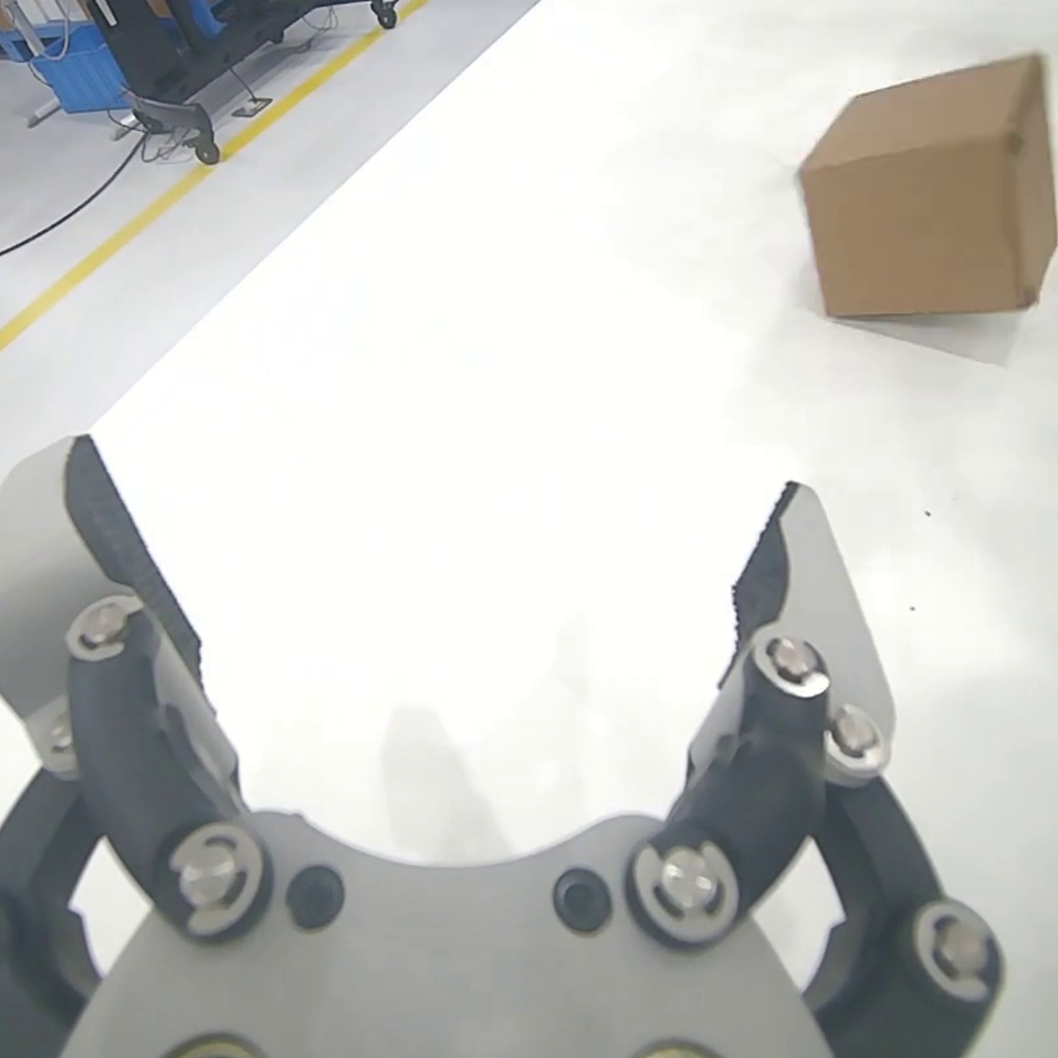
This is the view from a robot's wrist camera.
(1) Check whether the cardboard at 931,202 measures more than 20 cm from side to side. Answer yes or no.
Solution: No.
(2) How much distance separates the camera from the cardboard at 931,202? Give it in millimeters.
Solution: 254 mm.
